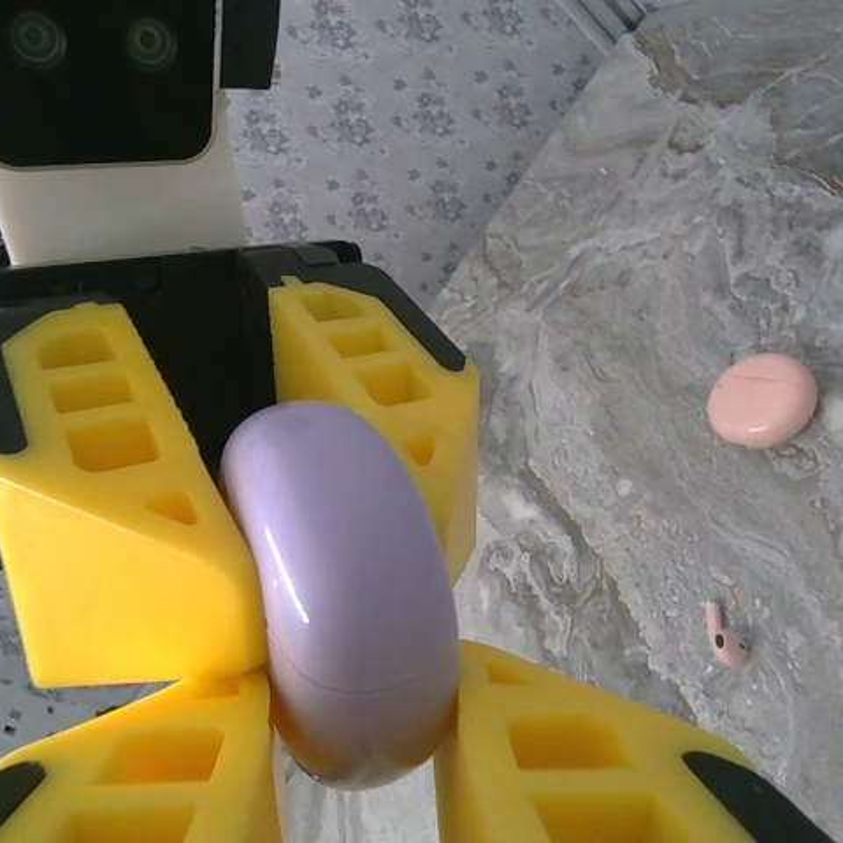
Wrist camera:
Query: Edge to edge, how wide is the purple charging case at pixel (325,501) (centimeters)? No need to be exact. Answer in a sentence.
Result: The purple charging case at pixel (325,501) is roughly 2 cm across.
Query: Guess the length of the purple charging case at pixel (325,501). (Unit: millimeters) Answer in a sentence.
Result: The true length of the purple charging case at pixel (325,501), not its pixel size, is 44 mm.
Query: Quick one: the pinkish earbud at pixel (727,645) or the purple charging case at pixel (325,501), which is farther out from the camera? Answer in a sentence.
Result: Between the purple charging case at pixel (325,501) and the pinkish earbud at pixel (727,645), the object deeper in the scene is the pinkish earbud.
